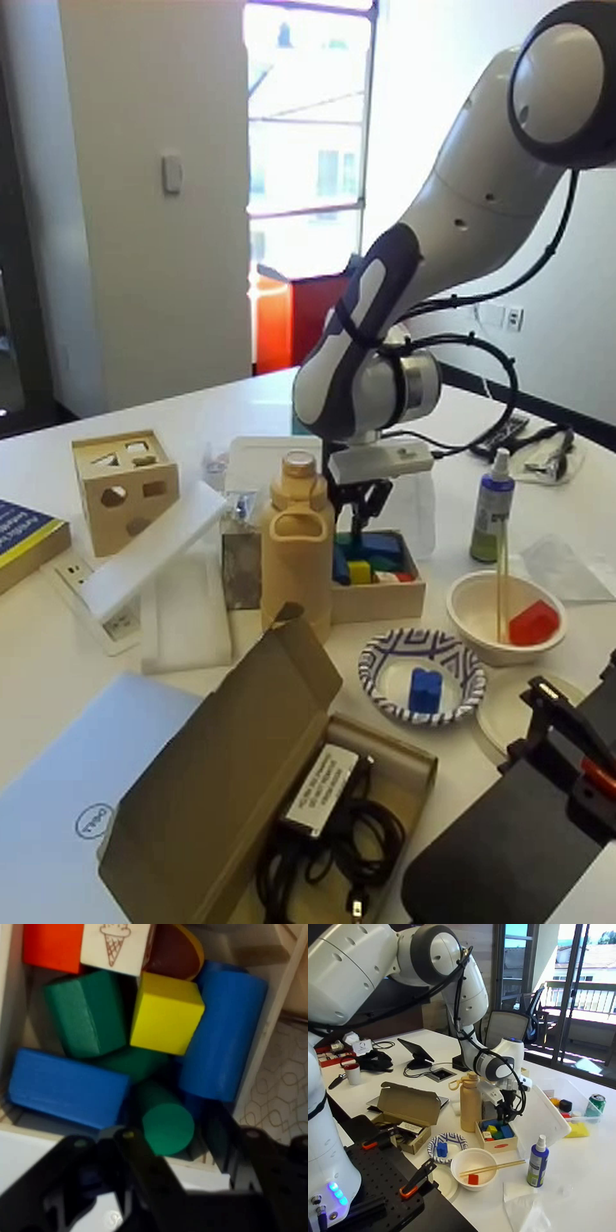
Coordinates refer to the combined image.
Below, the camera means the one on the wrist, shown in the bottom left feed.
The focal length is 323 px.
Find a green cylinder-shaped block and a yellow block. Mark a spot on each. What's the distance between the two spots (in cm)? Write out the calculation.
Green cylinder-shaped block: pixel (168, 1128), depth ~ 16.2 cm
Yellow block: pixel (166, 1014), depth ~ 15.1 cm
Gap in the image plane ~ 5.5 cm
Depth gap = 16.2 - 15.1 = 1.1 cm
Total distance = sqrt(gap in the image plane**2 + depth gap**2) = sqrt(5.5**2 + 1.1**2) = 5.6 cm
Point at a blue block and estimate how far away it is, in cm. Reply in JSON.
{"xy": [68, 1088], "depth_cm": 15.9}
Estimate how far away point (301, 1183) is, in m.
0.092
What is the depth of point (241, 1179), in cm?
12.2
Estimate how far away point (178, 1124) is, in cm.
16.2
